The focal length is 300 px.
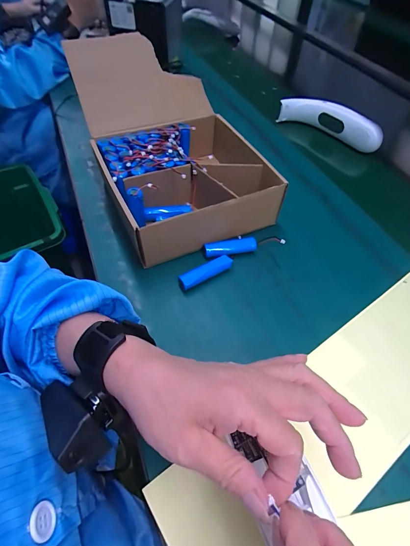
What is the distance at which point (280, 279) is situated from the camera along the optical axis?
37.3 cm

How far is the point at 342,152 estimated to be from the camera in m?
0.60

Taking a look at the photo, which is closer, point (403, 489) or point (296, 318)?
point (403, 489)

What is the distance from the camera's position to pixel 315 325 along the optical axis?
0.34 metres

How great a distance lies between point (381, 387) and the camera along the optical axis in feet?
0.98

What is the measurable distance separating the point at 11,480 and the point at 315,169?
1.871 ft

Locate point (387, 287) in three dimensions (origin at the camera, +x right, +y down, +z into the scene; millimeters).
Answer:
(224, 18, 368)

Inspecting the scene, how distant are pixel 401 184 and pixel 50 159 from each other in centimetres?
92.9

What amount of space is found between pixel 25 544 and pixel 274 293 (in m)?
0.29

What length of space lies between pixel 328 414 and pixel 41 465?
183 mm

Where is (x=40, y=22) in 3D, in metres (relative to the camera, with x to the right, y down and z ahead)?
(-0.362, -0.554, 0.662)

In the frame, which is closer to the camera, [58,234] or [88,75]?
[88,75]

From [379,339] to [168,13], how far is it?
717mm

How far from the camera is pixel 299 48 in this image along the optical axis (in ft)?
5.33

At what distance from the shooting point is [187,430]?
0.17 metres

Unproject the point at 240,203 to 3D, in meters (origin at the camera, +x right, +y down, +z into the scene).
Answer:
(0.042, -0.083, 0.358)

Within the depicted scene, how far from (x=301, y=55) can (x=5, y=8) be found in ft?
4.79

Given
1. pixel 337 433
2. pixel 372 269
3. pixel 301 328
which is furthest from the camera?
pixel 372 269

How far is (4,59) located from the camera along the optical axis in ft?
2.09

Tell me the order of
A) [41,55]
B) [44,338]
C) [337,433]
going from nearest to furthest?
[337,433] < [44,338] < [41,55]

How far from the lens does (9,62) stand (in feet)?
2.08

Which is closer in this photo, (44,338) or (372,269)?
(44,338)

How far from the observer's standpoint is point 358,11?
75.71 inches
